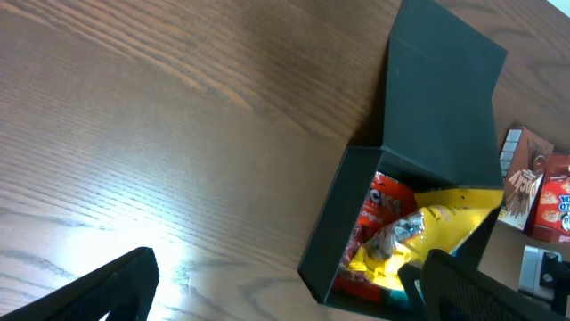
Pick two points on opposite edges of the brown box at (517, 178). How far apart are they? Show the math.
True size ≈ 14.8 cm
Edges: (503, 221), (532, 133)
Size in pixels = √((532 - 503)² + (221 - 133)²) = 93 px
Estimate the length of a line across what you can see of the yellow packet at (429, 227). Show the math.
True size ≈ 15.6 cm
Edges: (373, 281), (470, 189)
Size in pixels = √((470 - 373)² + (281 - 189)²) = 134 px
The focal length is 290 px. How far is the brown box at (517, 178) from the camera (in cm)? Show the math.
Distance from the camera = focal length × true size / size in pixels = 290 × 14.8 / 93 = 46.2 cm
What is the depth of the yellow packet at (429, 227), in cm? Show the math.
Distance from the camera = focal length × true size / size in pixels = 290 × 15.6 / 134 = 33.8 cm
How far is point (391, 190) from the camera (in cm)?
39.3
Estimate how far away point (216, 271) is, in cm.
35.8
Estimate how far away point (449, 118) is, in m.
0.40
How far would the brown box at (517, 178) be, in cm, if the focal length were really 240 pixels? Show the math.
Distance from the camera = focal length × true size / size in pixels = 240 × 14.8 / 93 = 38.2 cm
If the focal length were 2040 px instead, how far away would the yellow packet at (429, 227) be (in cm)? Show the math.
Distance from the camera = focal length × true size / size in pixels = 2040 × 15.6 / 134 = 237.5 cm
